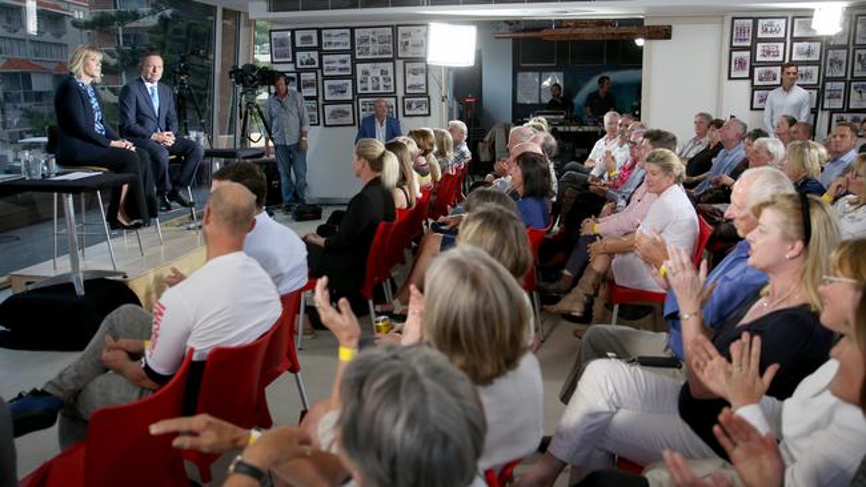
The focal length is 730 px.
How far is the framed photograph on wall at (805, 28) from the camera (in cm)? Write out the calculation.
Endpoints: (792, 34), (816, 34)
True size ~ 32.1 cm
Size in the image = 816 - 792 = 24 px
Depth = focal length * true size / size in the image = 730 * 32.1 / 24 = 976.4 cm
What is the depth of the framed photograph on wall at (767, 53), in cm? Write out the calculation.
Endpoints: (755, 52), (784, 52)
True size ~ 37.8 cm
Size in the image = 784 - 755 = 29 px
Depth = focal length * true size / size in the image = 730 * 37.8 / 29 = 951.5 cm
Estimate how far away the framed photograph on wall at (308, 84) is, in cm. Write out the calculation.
Endpoints: (308, 71), (308, 97)
True size ~ 36.5 cm
Size in the image = 97 - 71 = 26 px
Depth = focal length * true size / size in the image = 730 * 36.5 / 26 = 1024.8 cm
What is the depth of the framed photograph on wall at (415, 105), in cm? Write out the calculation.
Endpoints: (403, 106), (430, 106)
True size ~ 37.7 cm
Size in the image = 430 - 403 = 27 px
Depth = focal length * true size / size in the image = 730 * 37.7 / 27 = 1019.3 cm
